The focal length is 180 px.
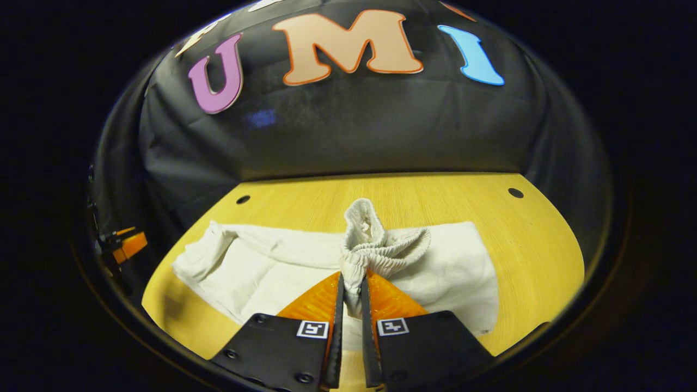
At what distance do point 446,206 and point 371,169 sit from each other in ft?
0.830

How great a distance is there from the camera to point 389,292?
0.325 ft

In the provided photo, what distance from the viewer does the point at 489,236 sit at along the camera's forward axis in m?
0.252

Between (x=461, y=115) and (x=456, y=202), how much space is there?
277 millimetres

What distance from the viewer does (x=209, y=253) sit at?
11.15 inches

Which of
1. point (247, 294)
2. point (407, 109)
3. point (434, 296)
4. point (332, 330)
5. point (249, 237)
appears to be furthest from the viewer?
point (407, 109)

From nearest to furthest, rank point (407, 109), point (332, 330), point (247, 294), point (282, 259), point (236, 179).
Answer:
point (332, 330)
point (247, 294)
point (282, 259)
point (407, 109)
point (236, 179)

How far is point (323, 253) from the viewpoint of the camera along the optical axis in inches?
10.59

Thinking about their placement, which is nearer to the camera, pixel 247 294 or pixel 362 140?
pixel 247 294

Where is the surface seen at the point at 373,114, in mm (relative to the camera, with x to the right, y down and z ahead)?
(64, -252, 395)

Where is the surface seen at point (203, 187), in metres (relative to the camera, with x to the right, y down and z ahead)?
(-0.632, -0.067, 0.560)

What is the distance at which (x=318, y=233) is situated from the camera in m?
0.318

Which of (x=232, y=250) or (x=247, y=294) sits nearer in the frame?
(x=247, y=294)

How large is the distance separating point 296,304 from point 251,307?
7.60 inches

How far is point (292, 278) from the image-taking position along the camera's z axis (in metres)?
0.243

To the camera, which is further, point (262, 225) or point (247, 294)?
point (262, 225)

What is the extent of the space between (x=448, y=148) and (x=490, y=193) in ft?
0.629

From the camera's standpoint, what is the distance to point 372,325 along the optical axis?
0.213 feet

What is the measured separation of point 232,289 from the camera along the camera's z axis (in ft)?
0.702

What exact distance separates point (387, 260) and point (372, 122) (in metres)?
0.399

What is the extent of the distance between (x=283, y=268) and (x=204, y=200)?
669 millimetres

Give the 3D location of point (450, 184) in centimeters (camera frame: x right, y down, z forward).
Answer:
(28.6, -5.0, 43.3)

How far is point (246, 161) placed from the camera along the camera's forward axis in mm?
531
